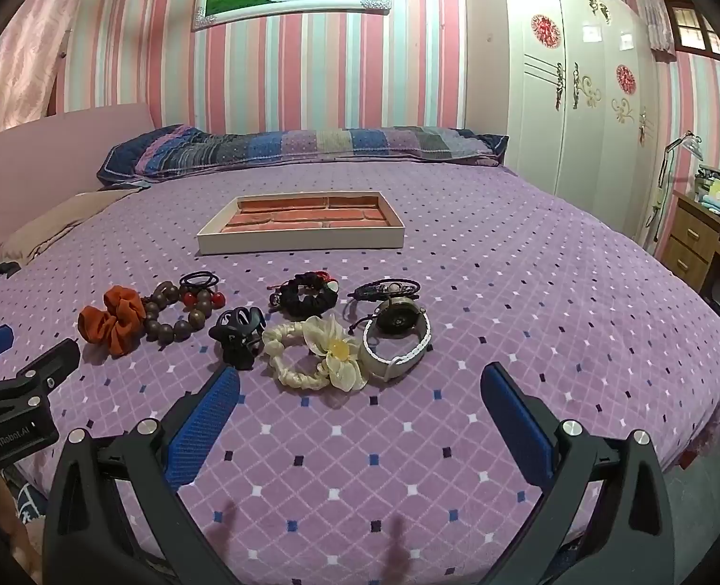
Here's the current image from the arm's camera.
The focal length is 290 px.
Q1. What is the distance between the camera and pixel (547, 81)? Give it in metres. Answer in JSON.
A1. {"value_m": 1.019}

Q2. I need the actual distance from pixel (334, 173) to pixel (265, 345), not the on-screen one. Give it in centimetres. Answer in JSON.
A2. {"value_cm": 86.5}

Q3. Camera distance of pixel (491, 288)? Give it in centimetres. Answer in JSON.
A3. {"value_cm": 33.9}

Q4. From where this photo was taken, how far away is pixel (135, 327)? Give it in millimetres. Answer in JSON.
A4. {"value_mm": 230}

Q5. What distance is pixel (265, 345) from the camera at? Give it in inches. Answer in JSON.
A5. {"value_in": 8.8}

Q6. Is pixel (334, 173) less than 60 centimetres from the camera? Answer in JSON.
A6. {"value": false}

